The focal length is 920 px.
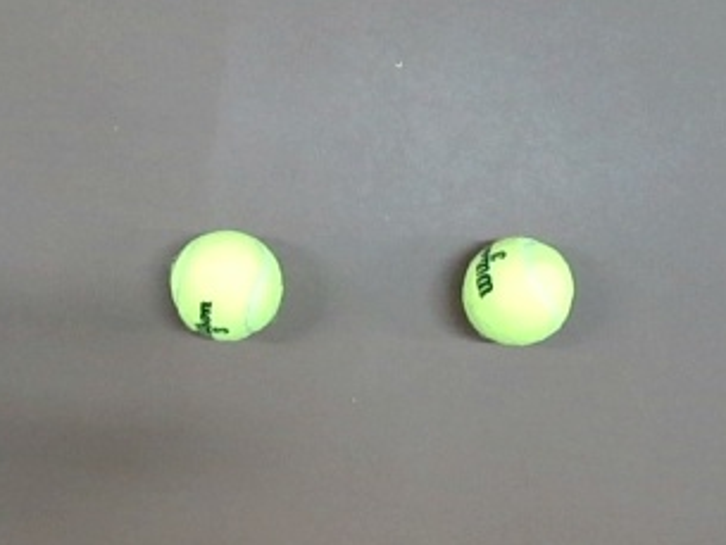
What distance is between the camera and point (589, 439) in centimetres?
62.2

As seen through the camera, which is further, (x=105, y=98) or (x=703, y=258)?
(x=703, y=258)

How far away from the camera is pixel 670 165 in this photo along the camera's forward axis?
614 mm

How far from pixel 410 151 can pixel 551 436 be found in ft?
0.696

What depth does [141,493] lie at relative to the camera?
0.599m

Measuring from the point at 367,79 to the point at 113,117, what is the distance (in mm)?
163

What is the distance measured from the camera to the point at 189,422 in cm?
59.9

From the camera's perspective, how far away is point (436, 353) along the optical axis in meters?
0.610

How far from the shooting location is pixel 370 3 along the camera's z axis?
0.590 m

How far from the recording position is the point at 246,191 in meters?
0.592

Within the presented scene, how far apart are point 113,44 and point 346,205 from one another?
0.178 meters

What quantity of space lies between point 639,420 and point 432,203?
0.666 ft

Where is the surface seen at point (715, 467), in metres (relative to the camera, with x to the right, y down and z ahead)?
(0.239, 0.133, 0.631)

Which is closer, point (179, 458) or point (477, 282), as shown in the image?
point (477, 282)

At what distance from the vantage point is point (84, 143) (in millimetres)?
581

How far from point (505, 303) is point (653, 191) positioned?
140mm

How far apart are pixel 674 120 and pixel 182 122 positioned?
0.317 m

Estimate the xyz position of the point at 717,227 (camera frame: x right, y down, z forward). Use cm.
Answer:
(23.3, -2.9, 61.9)

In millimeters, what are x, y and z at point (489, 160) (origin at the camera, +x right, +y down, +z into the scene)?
(81, -71, 604)

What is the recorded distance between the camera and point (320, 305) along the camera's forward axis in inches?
23.68

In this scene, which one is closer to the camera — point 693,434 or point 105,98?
point 105,98
